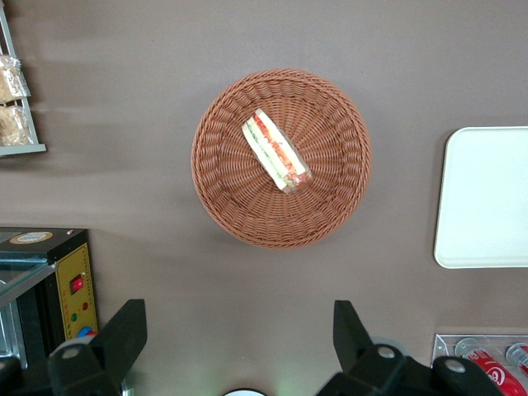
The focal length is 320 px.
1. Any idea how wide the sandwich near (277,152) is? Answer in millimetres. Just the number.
54
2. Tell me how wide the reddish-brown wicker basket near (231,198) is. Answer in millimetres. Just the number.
290
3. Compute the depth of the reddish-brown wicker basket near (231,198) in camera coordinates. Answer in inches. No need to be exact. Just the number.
23
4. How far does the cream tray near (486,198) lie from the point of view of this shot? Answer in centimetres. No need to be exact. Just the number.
59
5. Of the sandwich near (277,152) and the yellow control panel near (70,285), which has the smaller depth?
sandwich
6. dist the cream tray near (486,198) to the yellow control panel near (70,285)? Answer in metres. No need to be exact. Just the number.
0.76
